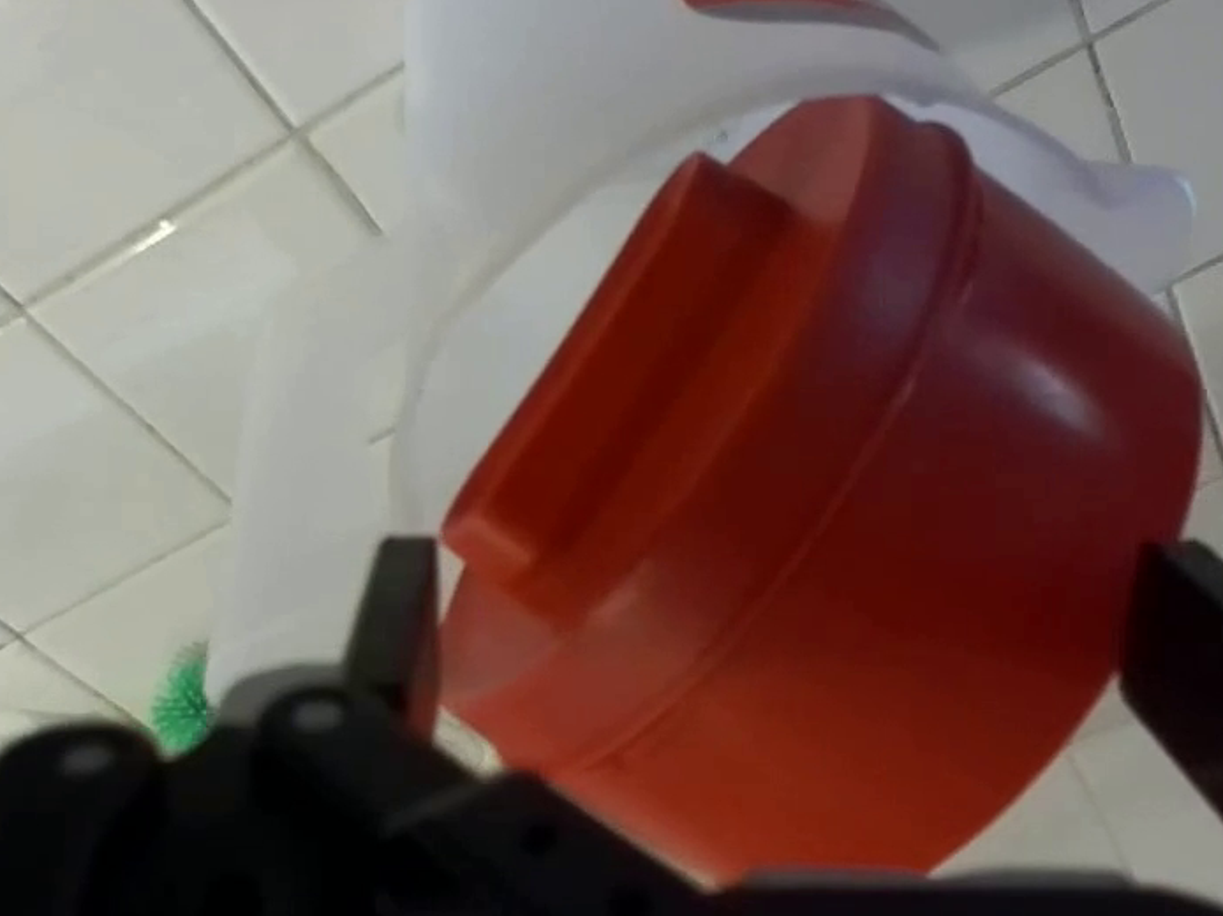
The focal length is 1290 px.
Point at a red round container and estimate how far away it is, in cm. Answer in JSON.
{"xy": [830, 481], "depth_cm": 15.6}
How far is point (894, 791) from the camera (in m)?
0.17
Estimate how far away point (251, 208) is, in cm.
41.3
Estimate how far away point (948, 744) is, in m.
0.16
